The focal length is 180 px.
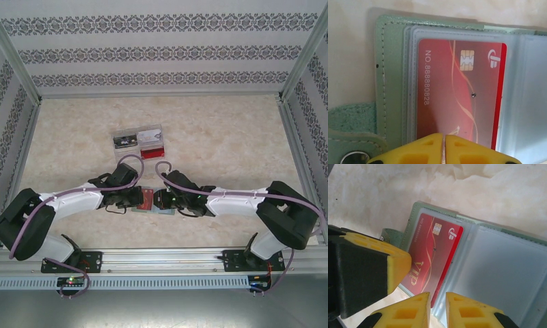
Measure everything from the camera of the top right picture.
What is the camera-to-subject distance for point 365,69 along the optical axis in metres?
0.09

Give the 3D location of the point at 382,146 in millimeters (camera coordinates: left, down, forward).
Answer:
(22, 26, 75)

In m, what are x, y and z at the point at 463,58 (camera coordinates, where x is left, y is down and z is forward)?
(-0.014, -0.012, 0.095)

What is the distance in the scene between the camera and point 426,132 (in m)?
0.10

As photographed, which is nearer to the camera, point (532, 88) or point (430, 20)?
point (430, 20)

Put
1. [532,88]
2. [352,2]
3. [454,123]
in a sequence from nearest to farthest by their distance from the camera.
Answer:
[352,2]
[454,123]
[532,88]

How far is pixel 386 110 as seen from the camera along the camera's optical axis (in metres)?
0.09

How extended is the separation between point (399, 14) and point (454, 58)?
34 mm

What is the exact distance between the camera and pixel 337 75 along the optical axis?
81mm

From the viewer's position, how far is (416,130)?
0.09 m

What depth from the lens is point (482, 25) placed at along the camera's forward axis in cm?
10.4

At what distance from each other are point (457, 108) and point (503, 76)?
0.04m

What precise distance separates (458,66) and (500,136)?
2.34 inches

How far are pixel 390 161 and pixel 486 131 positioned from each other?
0.07 meters

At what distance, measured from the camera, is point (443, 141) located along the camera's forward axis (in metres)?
0.09

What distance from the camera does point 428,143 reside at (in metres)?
0.08

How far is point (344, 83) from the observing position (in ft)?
0.27

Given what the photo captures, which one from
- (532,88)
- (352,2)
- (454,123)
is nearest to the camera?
(352,2)

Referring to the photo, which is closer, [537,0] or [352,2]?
[352,2]

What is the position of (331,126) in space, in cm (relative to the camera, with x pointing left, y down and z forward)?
(4.6, 1.9, 7.9)

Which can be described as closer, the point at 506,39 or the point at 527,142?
the point at 506,39

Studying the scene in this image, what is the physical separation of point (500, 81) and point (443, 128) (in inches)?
1.73

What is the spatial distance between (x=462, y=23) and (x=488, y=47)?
2.0 centimetres
